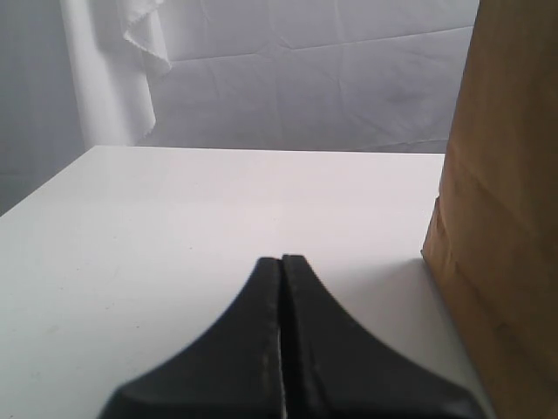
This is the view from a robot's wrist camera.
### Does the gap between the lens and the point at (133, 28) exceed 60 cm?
Yes.

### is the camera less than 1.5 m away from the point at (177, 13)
Yes.

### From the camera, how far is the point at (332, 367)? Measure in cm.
6.4

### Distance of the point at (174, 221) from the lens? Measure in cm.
50.2

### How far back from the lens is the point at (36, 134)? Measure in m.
0.916

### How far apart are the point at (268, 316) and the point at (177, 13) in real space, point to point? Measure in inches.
33.6

